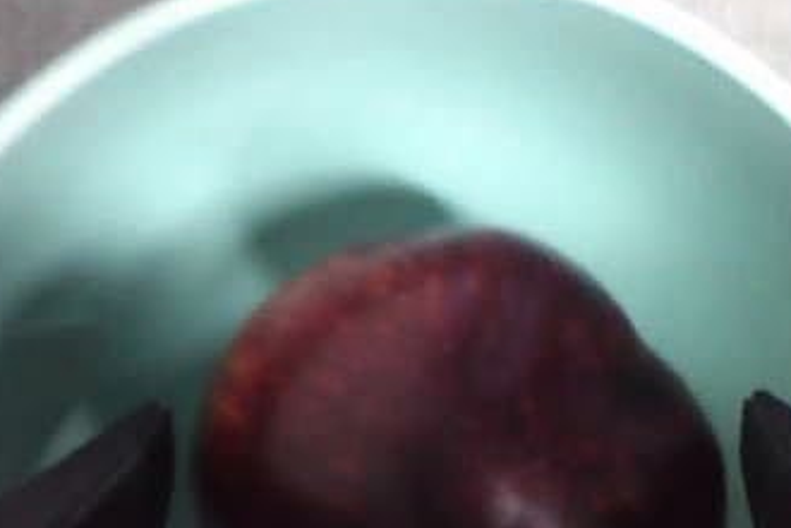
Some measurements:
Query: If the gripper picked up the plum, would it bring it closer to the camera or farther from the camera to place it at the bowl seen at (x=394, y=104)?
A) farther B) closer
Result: A
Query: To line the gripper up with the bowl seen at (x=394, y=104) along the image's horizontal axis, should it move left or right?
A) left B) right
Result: A
